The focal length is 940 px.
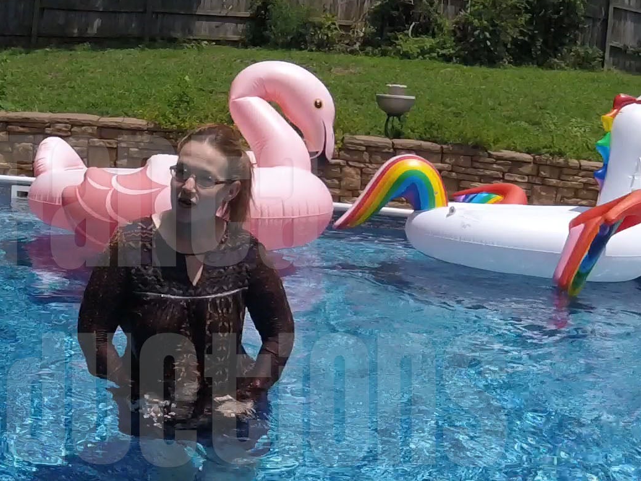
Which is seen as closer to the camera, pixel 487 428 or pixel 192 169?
pixel 192 169

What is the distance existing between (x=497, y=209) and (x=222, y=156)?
4534 millimetres

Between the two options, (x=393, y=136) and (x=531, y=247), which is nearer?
(x=531, y=247)

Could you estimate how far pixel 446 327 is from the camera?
5664 millimetres

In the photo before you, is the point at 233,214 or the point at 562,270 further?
the point at 562,270

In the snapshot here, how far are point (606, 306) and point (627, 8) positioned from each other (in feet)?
37.8

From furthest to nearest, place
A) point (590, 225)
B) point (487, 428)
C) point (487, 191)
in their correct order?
point (487, 191), point (590, 225), point (487, 428)

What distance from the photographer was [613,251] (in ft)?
21.6

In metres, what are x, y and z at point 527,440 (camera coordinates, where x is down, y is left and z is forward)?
(0.84, -0.87, 3.93)

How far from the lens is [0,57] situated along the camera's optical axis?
1511 centimetres

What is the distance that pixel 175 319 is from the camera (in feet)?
8.43

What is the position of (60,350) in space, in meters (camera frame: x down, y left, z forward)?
(0.56, 1.31, 4.66)

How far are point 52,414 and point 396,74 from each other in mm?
10500

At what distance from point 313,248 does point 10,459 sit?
481 cm

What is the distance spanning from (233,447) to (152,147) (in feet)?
24.2

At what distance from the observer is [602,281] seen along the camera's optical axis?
6.87m

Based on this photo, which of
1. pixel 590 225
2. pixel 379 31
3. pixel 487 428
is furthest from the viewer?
pixel 379 31

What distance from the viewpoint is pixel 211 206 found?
8.30 feet

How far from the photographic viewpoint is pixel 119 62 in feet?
46.2

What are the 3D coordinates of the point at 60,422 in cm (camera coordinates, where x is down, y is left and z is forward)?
(74, 105, 371)

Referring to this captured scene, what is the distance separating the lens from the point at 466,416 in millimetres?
4169

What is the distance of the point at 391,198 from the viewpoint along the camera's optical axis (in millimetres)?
7032

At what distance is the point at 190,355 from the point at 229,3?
46.9 ft
